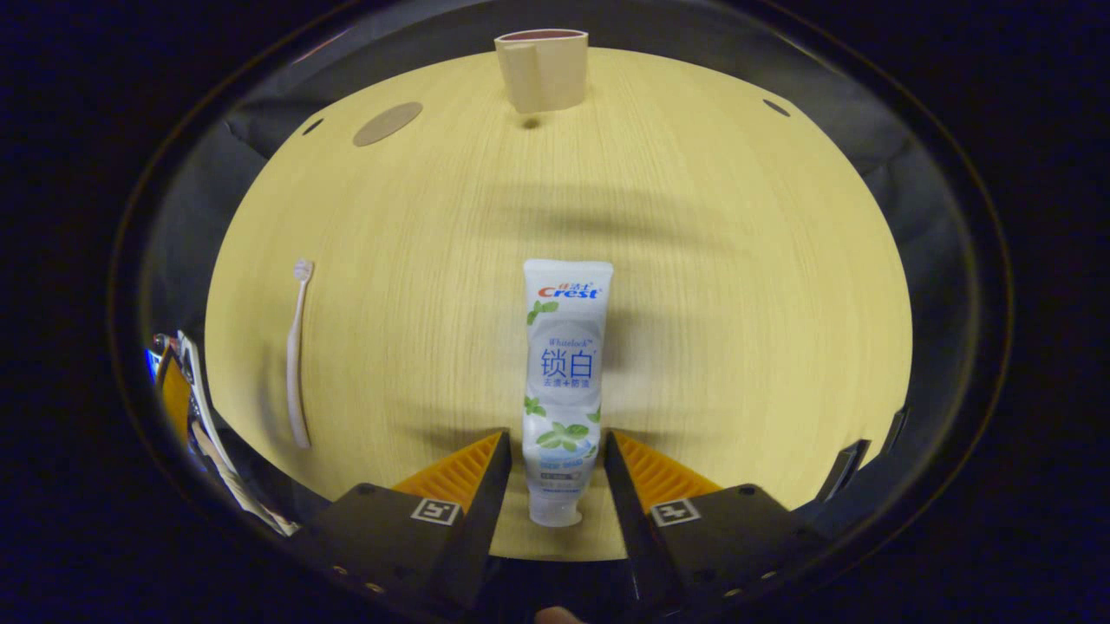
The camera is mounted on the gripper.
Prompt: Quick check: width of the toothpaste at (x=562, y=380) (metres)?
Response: 0.029 metres

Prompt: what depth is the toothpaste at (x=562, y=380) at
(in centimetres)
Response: 10.6 centimetres

